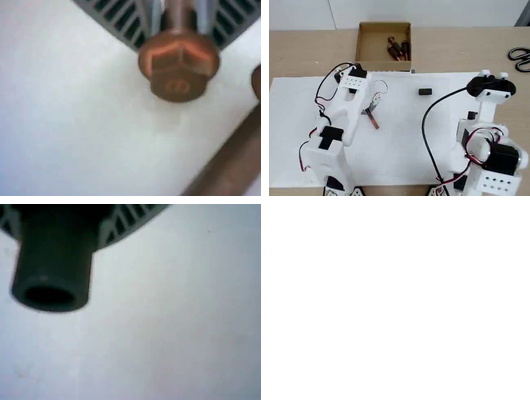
What's the camera's distance to pixel [51, 102], in centimeters?
Answer:
14.9cm
What's the as-the-crow-flies distance from pixel [37, 120] to pixel [51, 102], in centimeters?
Answer:
2.3cm
what is distance of pixel [37, 120] to the camera
Answer in centimeters.
Answer:
15.8cm
